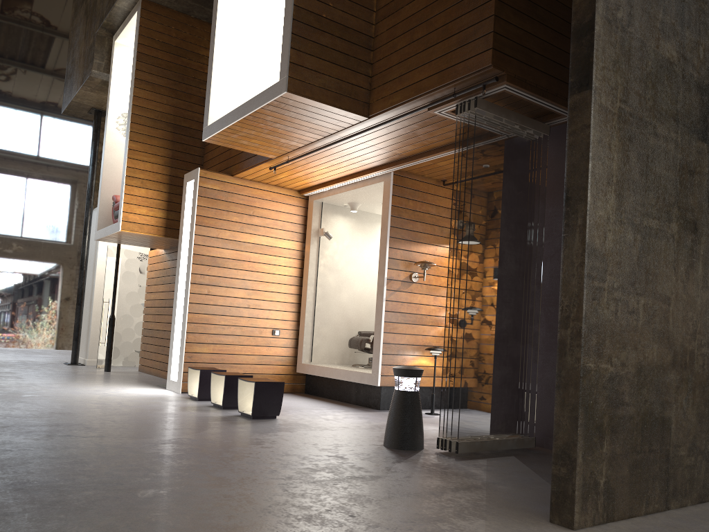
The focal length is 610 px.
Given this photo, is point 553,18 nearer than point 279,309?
Yes

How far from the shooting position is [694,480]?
386 cm

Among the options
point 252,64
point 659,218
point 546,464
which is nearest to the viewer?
point 659,218

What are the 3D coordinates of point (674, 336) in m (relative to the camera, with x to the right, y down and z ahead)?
(1.96, 0.24, 3.75)

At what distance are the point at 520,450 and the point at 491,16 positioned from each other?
3.66m

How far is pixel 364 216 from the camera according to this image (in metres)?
9.81

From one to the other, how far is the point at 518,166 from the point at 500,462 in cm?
256

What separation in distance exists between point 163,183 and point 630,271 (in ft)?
24.7

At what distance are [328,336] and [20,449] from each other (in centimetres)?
556

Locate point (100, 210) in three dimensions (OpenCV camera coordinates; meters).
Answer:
(-4.22, -1.43, 10.17)

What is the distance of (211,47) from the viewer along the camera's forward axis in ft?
23.5

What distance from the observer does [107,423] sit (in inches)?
215

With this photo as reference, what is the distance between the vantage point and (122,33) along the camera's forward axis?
32.9 feet

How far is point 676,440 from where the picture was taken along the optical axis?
12.3ft

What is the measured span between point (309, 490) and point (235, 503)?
20.6 inches

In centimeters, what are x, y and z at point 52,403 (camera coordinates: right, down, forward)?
(-320, 113, 649)

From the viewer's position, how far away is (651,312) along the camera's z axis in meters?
3.60

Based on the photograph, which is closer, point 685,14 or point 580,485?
point 580,485

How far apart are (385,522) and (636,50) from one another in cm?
299

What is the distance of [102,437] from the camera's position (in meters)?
4.80

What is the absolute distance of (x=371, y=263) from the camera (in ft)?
32.4

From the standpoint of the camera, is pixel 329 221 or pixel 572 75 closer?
pixel 572 75

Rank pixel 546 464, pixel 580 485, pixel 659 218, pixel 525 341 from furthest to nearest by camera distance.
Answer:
pixel 525 341 → pixel 546 464 → pixel 659 218 → pixel 580 485
